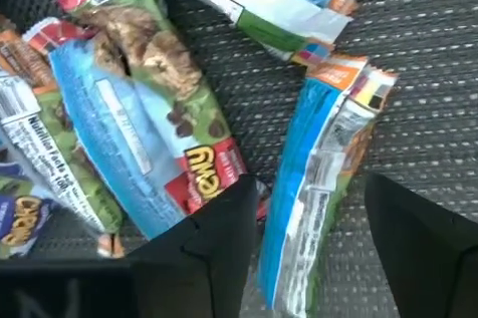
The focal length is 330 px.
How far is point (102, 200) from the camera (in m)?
0.155
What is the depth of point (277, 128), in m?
0.153
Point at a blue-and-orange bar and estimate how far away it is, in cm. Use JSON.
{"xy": [325, 137], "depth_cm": 11.4}
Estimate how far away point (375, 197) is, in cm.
9.8
